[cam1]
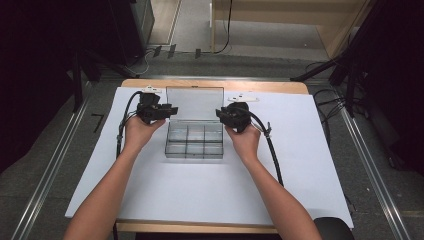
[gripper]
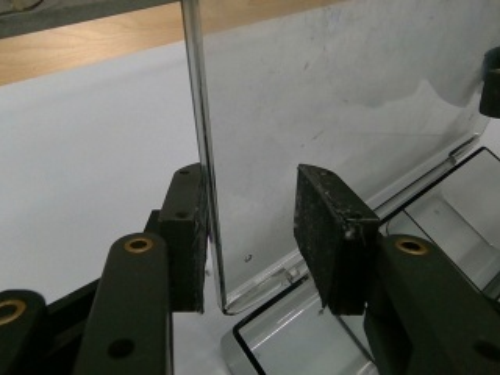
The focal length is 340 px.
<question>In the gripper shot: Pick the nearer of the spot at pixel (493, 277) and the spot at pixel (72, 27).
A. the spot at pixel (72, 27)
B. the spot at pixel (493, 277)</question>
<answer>B</answer>
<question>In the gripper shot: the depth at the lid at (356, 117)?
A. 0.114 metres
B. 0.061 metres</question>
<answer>A</answer>
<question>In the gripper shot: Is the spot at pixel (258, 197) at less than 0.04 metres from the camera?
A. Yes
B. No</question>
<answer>B</answer>
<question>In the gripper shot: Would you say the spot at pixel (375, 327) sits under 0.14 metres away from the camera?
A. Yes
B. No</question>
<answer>A</answer>
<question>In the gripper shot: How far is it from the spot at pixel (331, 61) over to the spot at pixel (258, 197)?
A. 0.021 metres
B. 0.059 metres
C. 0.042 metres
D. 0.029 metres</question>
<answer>C</answer>
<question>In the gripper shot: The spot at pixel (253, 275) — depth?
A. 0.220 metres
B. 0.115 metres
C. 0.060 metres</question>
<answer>B</answer>
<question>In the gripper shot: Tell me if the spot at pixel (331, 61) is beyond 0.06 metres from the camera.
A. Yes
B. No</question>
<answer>A</answer>
